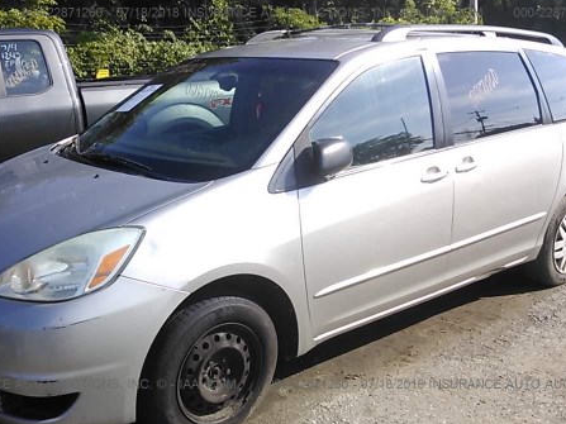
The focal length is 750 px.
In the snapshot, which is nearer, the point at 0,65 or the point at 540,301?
the point at 540,301

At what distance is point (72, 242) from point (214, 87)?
5.14 ft

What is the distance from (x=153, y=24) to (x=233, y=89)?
724 inches

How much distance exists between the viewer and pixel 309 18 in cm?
2180

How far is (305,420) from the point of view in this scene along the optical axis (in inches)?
141

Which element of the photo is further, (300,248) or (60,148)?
(60,148)

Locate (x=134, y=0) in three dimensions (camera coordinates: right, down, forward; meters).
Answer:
(-4.32, -6.15, 21.97)

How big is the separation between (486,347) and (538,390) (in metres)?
0.55

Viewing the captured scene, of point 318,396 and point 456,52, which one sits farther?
point 456,52

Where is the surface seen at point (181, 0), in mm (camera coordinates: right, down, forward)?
(-2911, -6064, 21698)

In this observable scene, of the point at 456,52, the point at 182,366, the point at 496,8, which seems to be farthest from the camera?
the point at 496,8

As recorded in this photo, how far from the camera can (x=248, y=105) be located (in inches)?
157

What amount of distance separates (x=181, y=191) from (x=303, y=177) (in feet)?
1.99

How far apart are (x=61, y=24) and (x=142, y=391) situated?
14.3 metres

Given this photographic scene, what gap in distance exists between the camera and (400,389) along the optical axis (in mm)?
3924

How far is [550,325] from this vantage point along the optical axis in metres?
4.84

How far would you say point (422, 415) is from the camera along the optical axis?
12.0 ft

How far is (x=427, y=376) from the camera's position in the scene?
4081 mm

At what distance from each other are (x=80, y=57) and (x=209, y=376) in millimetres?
12801

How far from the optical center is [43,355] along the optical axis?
112 inches

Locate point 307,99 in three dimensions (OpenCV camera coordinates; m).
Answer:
(0.12, -0.56, 3.76)

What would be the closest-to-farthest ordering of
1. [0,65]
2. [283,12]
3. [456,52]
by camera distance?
[456,52], [0,65], [283,12]

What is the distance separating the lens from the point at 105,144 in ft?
13.6
